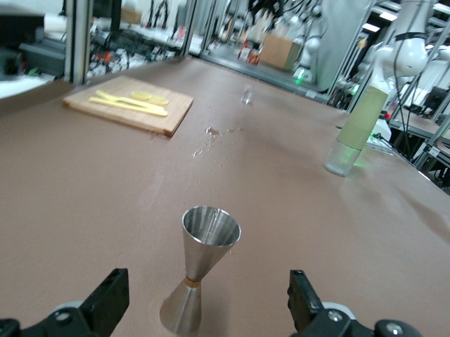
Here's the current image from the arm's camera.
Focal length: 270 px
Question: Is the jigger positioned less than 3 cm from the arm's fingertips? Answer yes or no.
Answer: No

